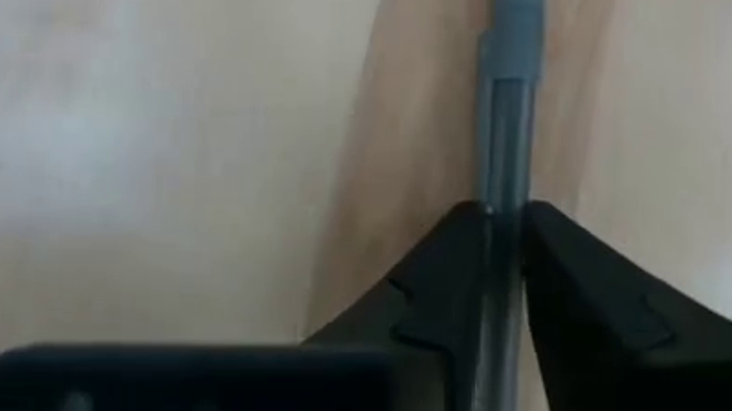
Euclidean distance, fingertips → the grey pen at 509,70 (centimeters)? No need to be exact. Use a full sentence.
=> Measured from the fingertips, the grey pen at 509,70 is 4 centimetres away.
